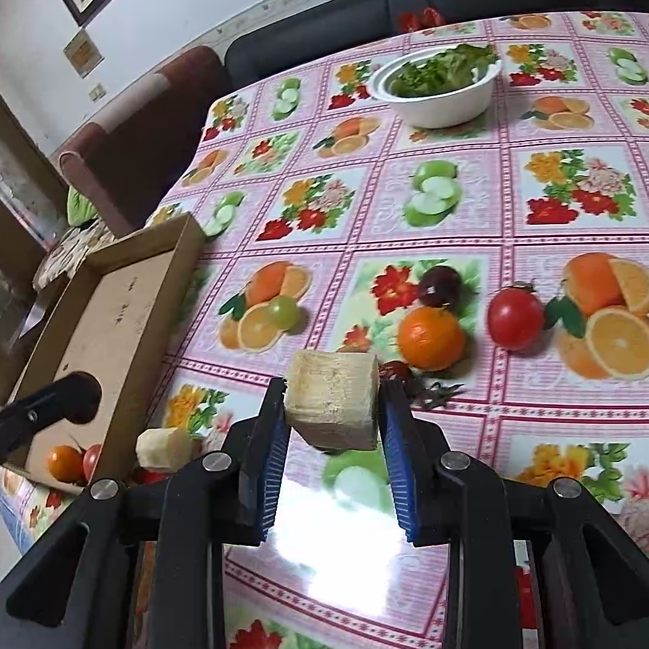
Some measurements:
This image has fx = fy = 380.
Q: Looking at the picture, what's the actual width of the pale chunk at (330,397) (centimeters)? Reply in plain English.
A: Width-wise, the pale chunk at (330,397) comes in at 2.7 cm.
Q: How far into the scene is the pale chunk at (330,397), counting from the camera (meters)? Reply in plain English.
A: Measured from the camera, the pale chunk at (330,397) is 0.111 m away.
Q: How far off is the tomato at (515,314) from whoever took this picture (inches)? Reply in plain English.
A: The tomato at (515,314) appears at a camera distance of 7.0 in.
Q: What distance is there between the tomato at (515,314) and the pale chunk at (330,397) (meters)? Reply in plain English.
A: A string stretched from the tomato at (515,314) to the pale chunk at (330,397) would measure 0.118 m.
